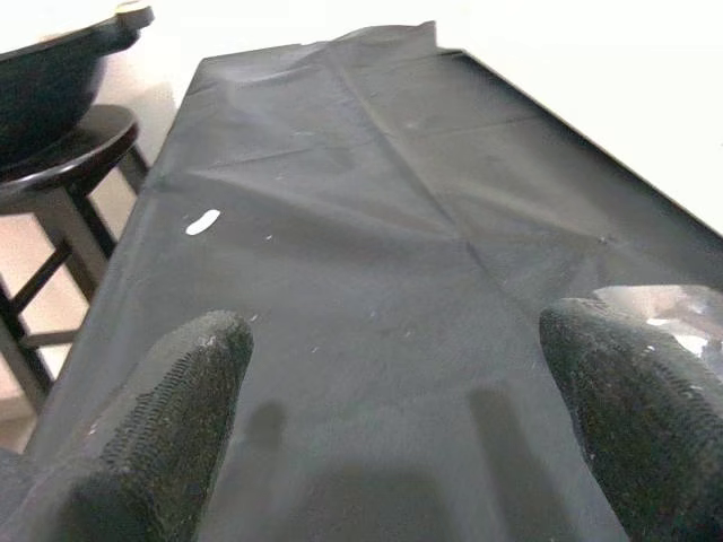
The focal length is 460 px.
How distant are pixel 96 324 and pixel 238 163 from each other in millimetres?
163

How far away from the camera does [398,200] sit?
0.930 feet

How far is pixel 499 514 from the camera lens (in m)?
0.14

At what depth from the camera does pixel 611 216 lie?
0.25 metres

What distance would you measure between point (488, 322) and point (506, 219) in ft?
0.26

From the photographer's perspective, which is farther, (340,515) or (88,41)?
(88,41)

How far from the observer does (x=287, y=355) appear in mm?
197

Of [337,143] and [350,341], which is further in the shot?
[337,143]

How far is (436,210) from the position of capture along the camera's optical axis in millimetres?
271

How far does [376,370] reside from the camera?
188mm

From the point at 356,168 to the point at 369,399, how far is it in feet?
0.61

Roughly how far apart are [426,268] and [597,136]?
0.17 metres

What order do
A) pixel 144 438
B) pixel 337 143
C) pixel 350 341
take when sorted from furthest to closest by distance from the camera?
pixel 337 143 → pixel 350 341 → pixel 144 438

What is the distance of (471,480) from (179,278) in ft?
0.56

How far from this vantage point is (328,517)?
14.4 cm

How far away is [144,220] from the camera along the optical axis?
11.15 inches

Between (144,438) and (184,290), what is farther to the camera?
(184,290)

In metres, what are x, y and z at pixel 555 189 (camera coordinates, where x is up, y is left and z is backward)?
(0.049, -0.115, -0.277)

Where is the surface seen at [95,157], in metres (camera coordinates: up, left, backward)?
(0.113, 0.267, -0.455)

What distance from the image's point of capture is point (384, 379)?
0.18 metres

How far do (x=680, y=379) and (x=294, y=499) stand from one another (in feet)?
0.40

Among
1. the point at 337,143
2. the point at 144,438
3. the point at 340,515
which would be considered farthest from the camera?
the point at 337,143

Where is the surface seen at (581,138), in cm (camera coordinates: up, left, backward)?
(9.5, -15.6, -32.8)
